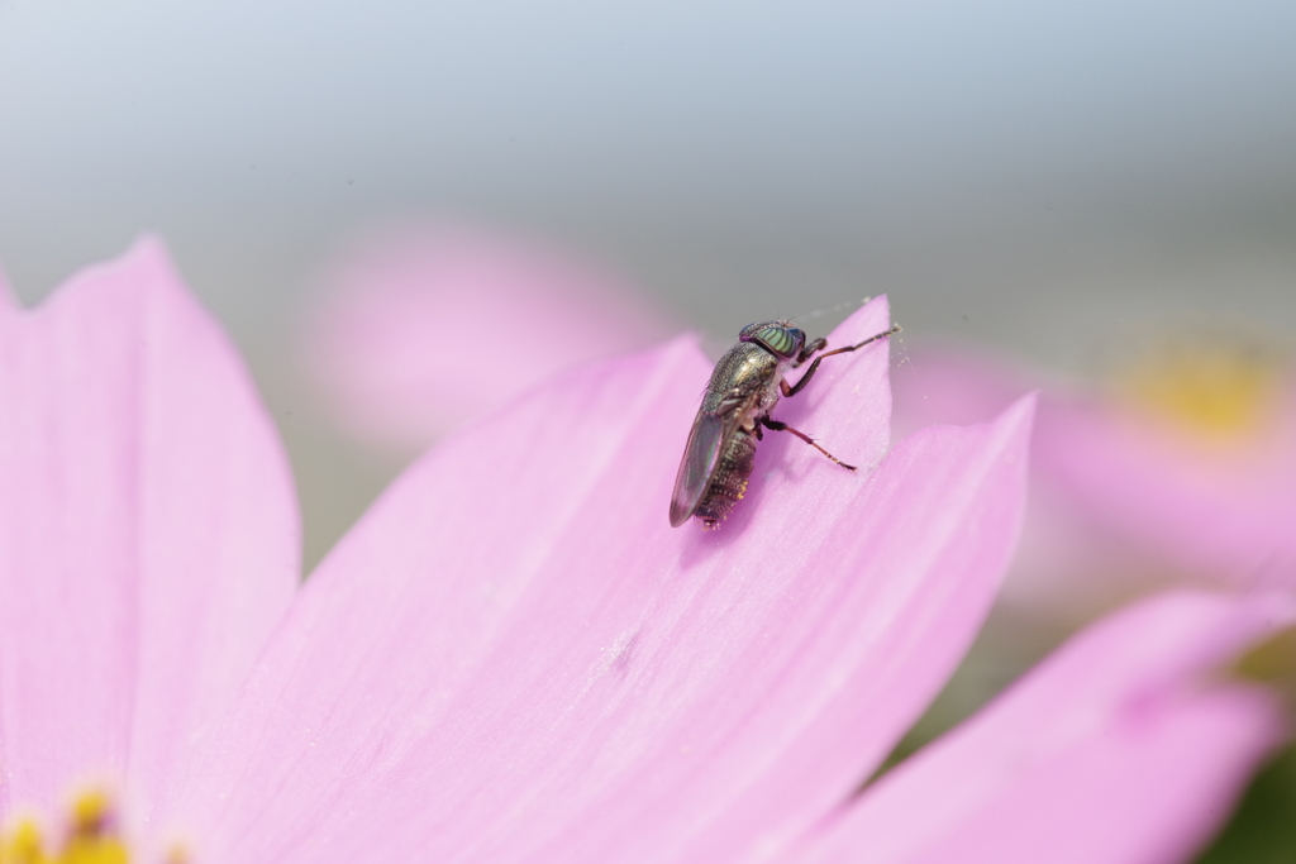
farther one between the fly and the yellow flower center located at (1208, 386) ... yellow flower center
object length the yellow flower center located at (1208, 386) (m) ... 0.011
the fly located at (743, 418) → the yellow flower center located at (1208, 386) length (m) ... 0.069
